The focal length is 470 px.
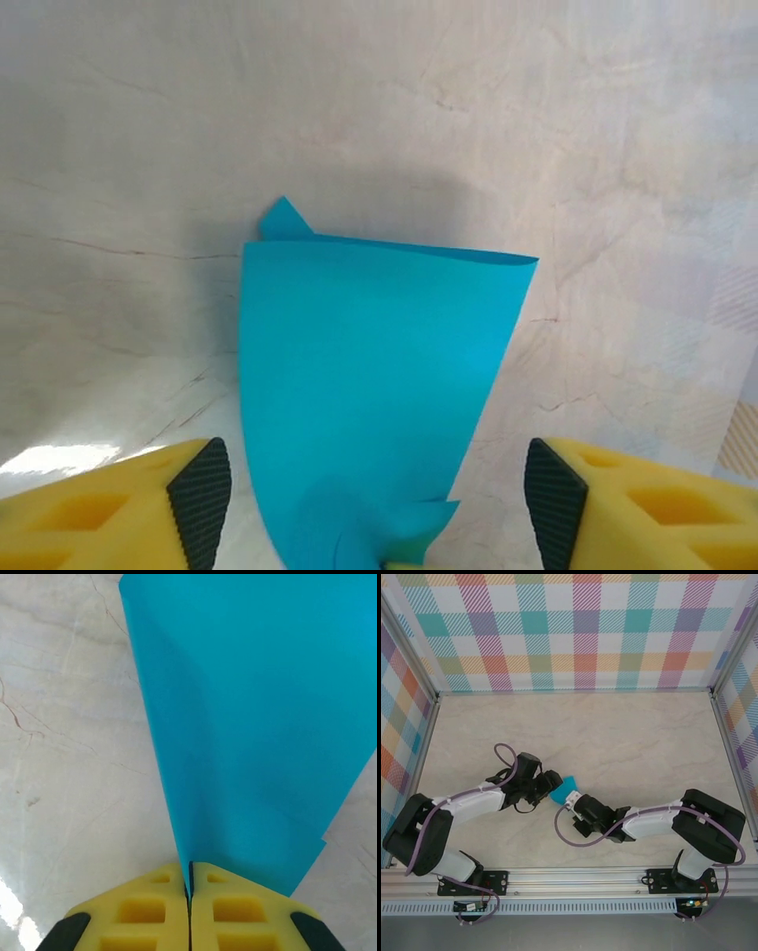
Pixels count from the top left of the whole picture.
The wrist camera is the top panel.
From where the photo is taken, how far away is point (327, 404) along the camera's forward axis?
14.3 centimetres

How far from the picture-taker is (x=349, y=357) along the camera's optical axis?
0.463 feet

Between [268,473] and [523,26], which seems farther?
[523,26]

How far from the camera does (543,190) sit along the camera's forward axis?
7.70 inches

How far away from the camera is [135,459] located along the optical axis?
0.079 meters

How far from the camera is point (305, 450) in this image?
0.143 meters

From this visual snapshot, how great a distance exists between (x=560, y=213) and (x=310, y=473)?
0.151m

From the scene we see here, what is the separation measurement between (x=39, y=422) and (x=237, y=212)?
0.063 m

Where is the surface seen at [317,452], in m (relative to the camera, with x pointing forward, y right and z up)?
(0.147, -0.017, -0.052)

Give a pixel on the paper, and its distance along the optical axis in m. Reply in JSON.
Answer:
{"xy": [367, 382], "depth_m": 0.148}

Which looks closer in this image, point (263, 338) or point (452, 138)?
point (263, 338)

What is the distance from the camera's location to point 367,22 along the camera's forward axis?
0.413 ft

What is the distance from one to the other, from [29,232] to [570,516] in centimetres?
11.1

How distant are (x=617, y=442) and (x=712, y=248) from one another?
17.0 centimetres

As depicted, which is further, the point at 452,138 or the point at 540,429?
the point at 540,429

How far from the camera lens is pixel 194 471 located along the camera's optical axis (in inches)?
3.07

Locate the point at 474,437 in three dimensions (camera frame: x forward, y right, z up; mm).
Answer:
(205, 45, -67)

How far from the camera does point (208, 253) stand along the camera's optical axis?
0.113 metres
